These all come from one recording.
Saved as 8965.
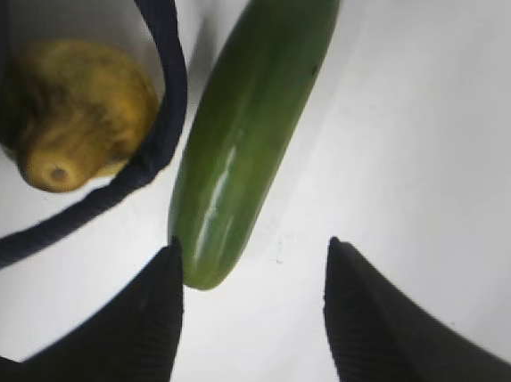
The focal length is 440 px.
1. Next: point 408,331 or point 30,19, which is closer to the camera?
Point 408,331.
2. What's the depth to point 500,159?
About 0.250 m.
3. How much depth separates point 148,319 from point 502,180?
About 0.166 m.
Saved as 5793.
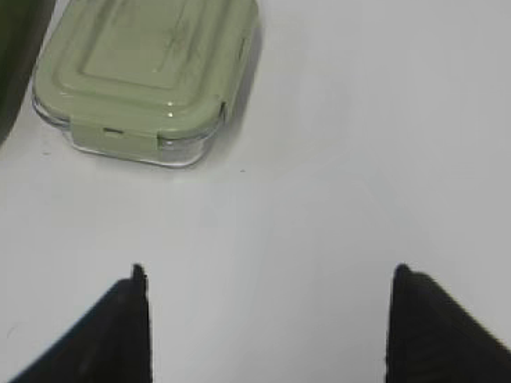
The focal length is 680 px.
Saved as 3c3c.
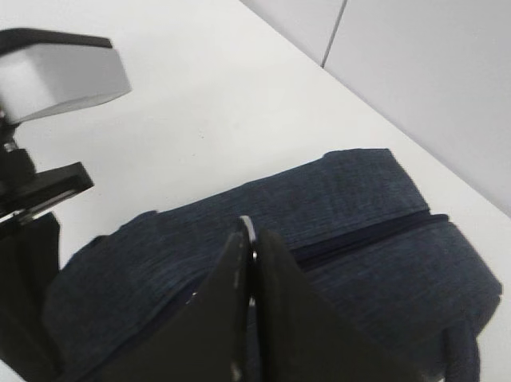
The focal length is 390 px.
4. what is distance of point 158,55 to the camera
About 0.569 m.
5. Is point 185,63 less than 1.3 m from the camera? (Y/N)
Y.
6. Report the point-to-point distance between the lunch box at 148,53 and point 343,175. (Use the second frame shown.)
About 0.135 m.
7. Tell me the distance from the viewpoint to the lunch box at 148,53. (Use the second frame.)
About 0.377 m.
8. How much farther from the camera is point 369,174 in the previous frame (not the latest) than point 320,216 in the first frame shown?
0.147 m.
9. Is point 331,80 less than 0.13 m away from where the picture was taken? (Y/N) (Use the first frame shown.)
N.
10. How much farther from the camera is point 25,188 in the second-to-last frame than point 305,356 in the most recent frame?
0.334 m.
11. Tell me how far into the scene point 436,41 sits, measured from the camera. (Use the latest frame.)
About 0.433 m.
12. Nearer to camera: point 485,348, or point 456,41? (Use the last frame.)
Point 485,348.
